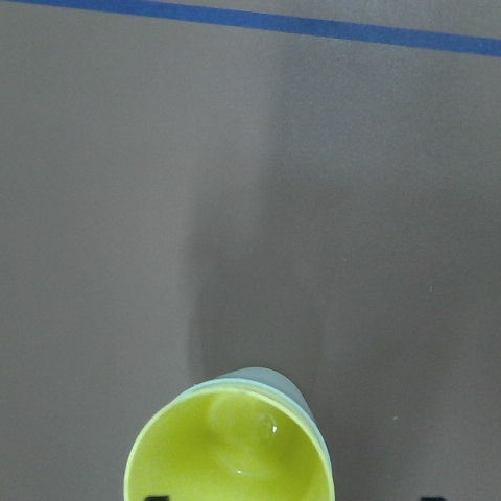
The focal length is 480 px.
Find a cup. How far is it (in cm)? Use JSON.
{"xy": [238, 437], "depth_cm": 26.4}
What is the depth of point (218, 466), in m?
0.255
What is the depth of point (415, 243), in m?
0.273
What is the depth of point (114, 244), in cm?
29.4
